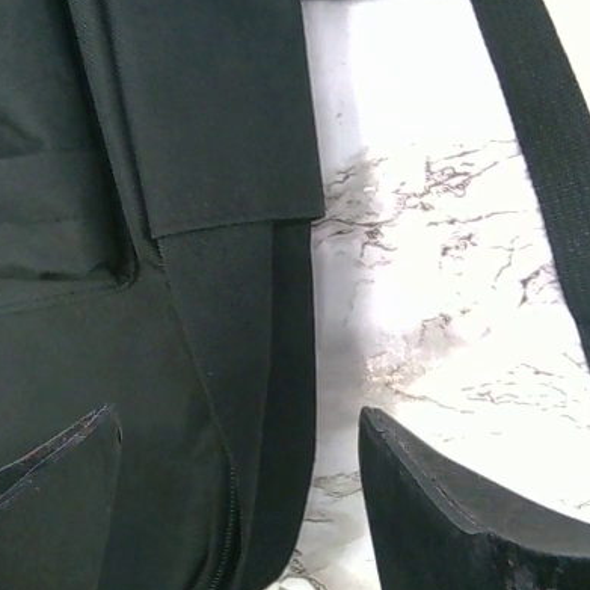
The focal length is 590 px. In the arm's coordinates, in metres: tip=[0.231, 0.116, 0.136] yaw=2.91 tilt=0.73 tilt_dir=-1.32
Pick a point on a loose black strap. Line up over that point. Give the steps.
Loose black strap: pixel (587, 254)
Spot straight below the gripper: (354, 328)
Offset right in the image ~ 0.088 m
Offset up in the image ~ 0.034 m
Image right, in the arm's axes = (cos(yaw), sin(yaw)) = (cos(2.91), sin(2.91)) = (-0.973, 0.230)
Image up, in the arm's axes = (-sin(yaw), cos(yaw)) = (-0.230, -0.973)
Move = offset right * image right + offset up * image up = 0.088 * (-0.973, 0.230) + 0.034 * (-0.230, -0.973) = (-0.093, -0.013) m
Target = tip + move = (0.231, 0.116) + (-0.093, -0.013) = (0.138, 0.103) m
Distance to move = sqrt((-0.093)**2 + (-0.013)**2) = 0.094 m
Lined up before the move (within 0.02 m)? 0.094 >= 0.02, so no
